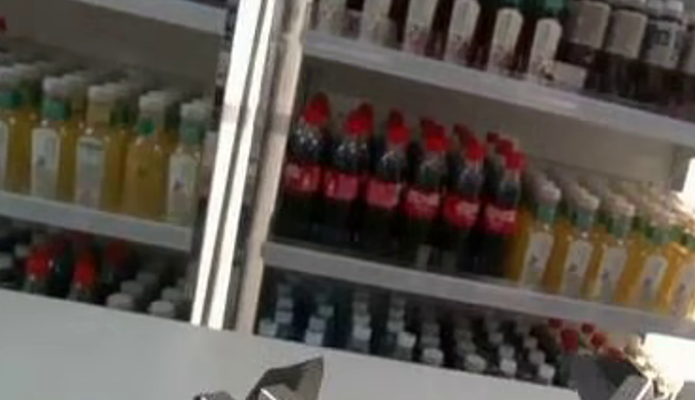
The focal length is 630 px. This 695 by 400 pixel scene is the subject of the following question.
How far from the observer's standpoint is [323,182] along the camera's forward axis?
1.11m

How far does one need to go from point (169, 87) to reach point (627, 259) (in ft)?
3.09

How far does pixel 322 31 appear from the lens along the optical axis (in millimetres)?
1044

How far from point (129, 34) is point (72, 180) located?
0.43m

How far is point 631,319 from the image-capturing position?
3.581 ft

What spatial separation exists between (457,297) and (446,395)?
592 mm

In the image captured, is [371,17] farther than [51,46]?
No

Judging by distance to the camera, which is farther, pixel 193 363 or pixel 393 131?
pixel 393 131

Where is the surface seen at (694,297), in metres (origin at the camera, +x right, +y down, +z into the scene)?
(0.657, 0.183, 1.101)

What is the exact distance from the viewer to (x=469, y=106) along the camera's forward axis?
139.8cm

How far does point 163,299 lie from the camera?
120.1 cm

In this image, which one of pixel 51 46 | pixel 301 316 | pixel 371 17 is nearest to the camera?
pixel 371 17

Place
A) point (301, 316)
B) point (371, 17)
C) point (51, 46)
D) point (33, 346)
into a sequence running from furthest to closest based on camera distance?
point (51, 46)
point (301, 316)
point (371, 17)
point (33, 346)

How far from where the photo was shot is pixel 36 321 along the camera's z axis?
0.52 metres

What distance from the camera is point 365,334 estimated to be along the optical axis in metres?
1.12

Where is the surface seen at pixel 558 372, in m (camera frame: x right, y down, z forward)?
(0.399, 0.327, 1.129)

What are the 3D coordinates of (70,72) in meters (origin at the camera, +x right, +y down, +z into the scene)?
(-0.498, -0.230, 1.235)

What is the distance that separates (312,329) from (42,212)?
48.5 cm

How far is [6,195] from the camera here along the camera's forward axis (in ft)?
3.56

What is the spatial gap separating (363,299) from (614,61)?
667 millimetres

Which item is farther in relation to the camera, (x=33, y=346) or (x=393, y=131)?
(x=393, y=131)

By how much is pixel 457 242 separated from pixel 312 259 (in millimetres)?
257

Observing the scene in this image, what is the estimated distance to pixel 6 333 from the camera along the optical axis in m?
0.49
